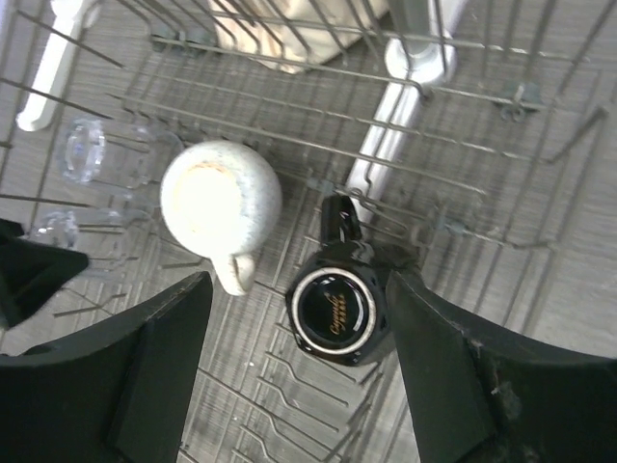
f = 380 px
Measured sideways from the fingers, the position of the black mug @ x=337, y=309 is two centimetres right.
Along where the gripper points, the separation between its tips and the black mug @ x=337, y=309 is two centimetres.
